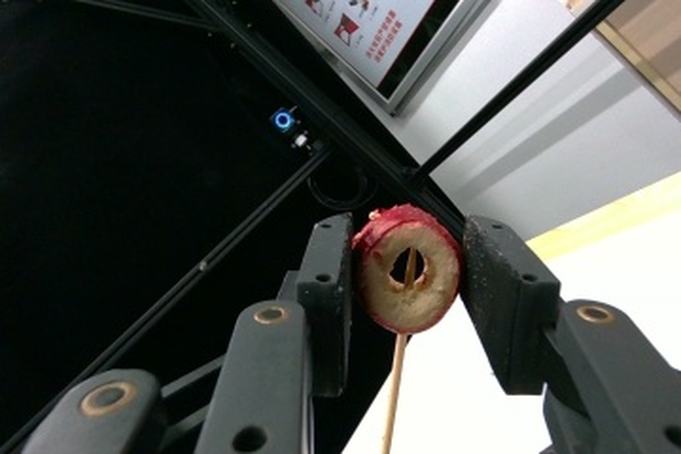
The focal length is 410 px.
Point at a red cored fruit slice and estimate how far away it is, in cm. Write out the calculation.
Pixel: (407, 307)
Edge pixels: (358, 276), (458, 262)
Size in pixels = sqrt((458 - 358)^2 + (276 - 262)^2) = 101 px
True size ≈ 2.6 cm
Distance from the camera = focal length * true size / size in pixels = 410 * 2.6 / 101 = 10.6 cm
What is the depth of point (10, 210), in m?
1.122
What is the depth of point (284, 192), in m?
1.477
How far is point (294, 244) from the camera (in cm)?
145.2
